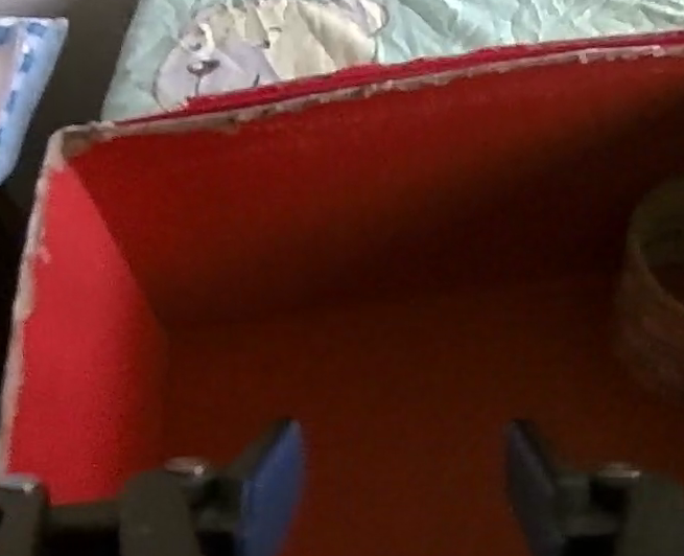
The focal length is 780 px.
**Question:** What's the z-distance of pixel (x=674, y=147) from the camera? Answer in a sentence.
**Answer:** Pixel (x=674, y=147) sits 28.5 centimeters from the camera.

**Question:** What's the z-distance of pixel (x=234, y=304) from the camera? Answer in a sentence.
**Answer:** Pixel (x=234, y=304) sits 34.4 centimeters from the camera.

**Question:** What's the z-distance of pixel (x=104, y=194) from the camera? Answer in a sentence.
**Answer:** Pixel (x=104, y=194) sits 28.0 centimeters from the camera.

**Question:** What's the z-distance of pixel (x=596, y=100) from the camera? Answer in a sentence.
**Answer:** Pixel (x=596, y=100) sits 26.3 centimeters from the camera.

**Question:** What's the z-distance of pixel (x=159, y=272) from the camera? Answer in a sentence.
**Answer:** Pixel (x=159, y=272) sits 32.1 centimeters from the camera.

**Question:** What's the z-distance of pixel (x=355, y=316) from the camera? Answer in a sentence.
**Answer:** Pixel (x=355, y=316) sits 35.1 centimeters from the camera.

